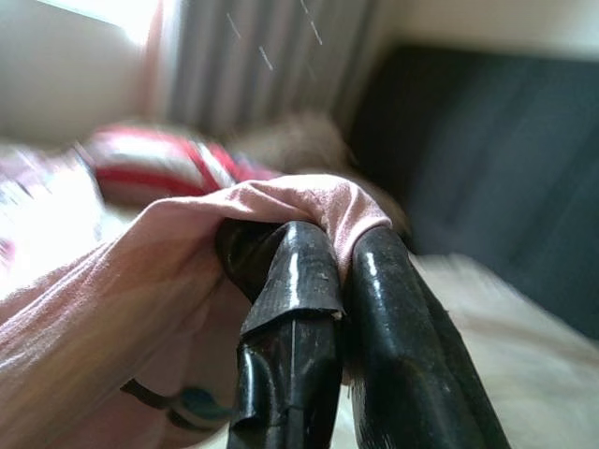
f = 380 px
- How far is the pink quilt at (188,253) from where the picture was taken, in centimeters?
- The camera is 11.1 centimeters from the pink quilt at (188,253).
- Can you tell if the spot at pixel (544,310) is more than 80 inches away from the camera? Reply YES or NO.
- NO
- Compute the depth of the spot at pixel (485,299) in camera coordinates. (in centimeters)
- It's about 98.3 centimeters away.
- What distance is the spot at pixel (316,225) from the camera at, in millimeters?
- I'd say 86 millimeters.
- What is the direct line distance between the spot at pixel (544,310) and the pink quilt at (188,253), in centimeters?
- 104.9 centimeters
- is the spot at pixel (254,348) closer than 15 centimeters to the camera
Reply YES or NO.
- YES
